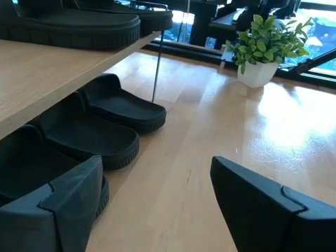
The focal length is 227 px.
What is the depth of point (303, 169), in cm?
34.8
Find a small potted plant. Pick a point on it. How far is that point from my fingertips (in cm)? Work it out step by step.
Where the fingertips would meet: pixel (158, 168), depth: about 11.0 cm
Small potted plant: pixel (264, 42), depth: about 51.2 cm
Ahead = object depth - fingertip depth = 51.2 - 11.0 = 40.2 cm
Right of the fingertips: about 28.1 cm
Down from the fingertips: about -21.6 cm
Total distance = sqrt(ahead^2 + right^2 + down^2) = sqrt(40.2^2 + 28.1^2 + (-21.6)^2) = 53.6 cm
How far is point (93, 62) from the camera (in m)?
0.23
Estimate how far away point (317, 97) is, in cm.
57.3
